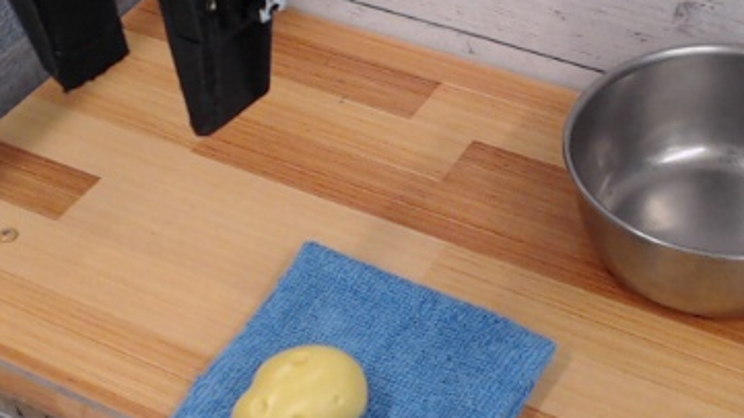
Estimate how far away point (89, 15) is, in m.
0.37
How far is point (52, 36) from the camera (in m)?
0.36
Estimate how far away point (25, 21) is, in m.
0.36
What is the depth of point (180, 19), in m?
0.32
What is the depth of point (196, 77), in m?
0.33
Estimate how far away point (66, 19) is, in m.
0.36
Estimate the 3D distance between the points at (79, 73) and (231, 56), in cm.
6.0
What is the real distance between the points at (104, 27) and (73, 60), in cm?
1.5
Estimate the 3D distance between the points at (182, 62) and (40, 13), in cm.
5.4
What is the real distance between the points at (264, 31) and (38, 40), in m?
0.07
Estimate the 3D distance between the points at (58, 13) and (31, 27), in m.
0.009
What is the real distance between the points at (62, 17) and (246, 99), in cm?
6.0
